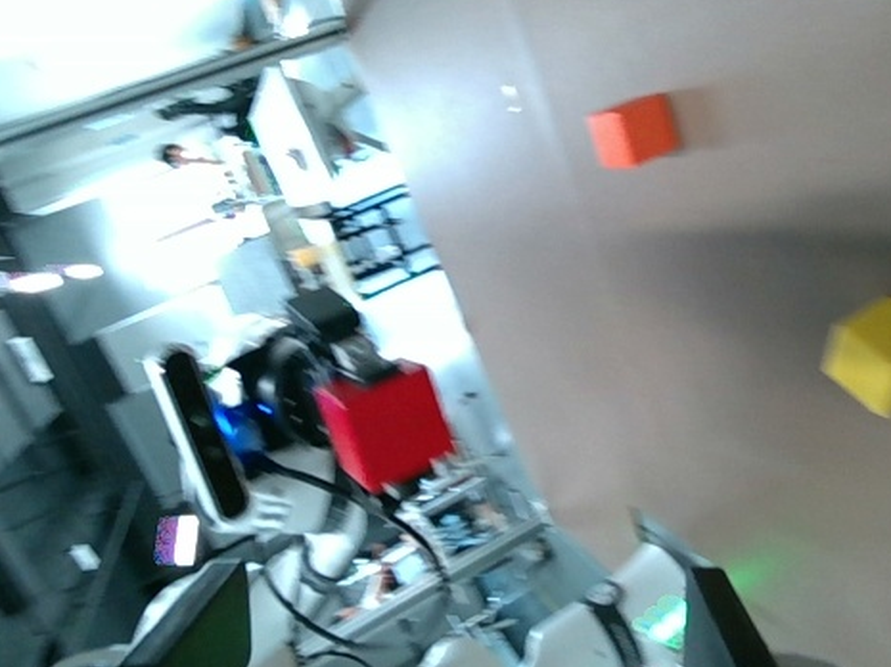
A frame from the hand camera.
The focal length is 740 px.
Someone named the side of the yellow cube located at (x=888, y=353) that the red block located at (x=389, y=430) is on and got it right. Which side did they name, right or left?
left
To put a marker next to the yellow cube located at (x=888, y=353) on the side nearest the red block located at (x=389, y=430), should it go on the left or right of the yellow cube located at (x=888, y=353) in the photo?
left
